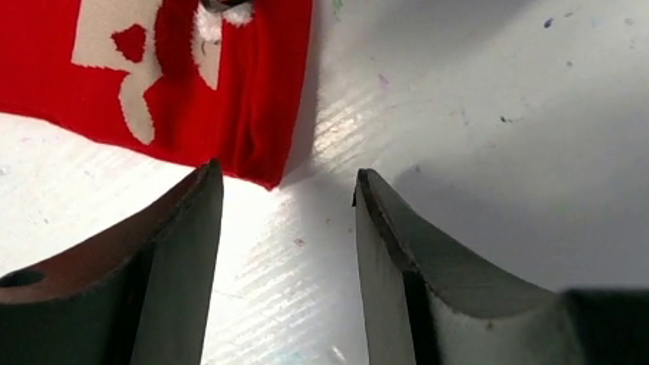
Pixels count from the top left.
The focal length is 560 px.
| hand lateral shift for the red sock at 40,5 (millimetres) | left by 91 |
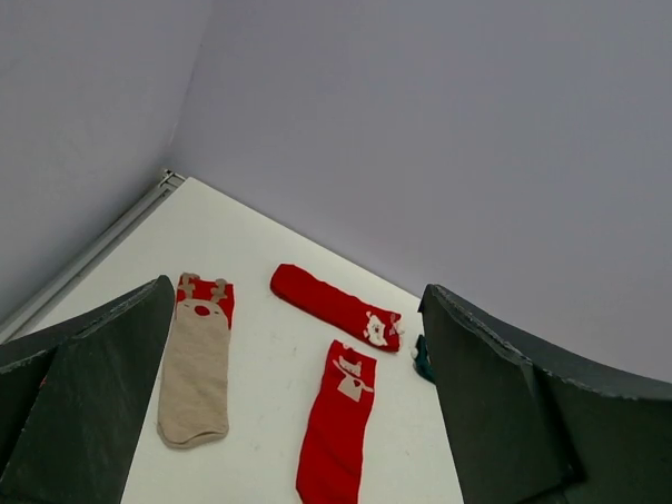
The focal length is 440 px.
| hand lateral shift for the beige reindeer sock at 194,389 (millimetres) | left by 137 |
